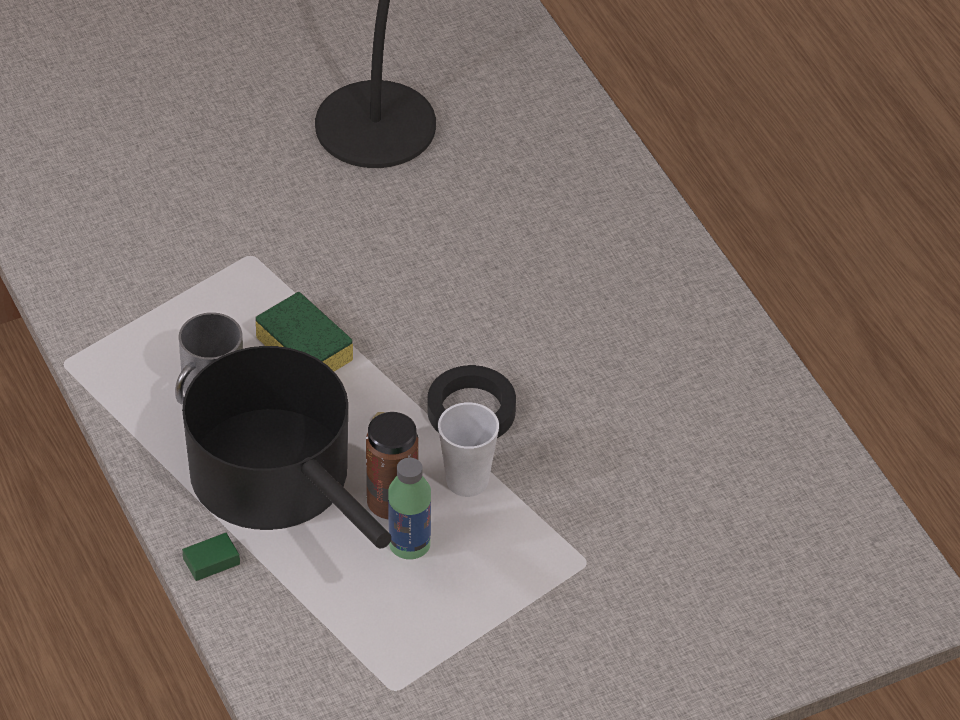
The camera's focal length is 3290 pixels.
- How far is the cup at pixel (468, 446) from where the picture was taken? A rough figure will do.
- 13 feet
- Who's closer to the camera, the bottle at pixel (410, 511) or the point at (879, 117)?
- the bottle at pixel (410, 511)
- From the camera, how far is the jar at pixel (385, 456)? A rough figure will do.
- 13 feet
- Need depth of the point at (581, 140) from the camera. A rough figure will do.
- 15 feet
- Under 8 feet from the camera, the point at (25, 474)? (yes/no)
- no
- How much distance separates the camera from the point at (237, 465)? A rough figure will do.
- 13 feet
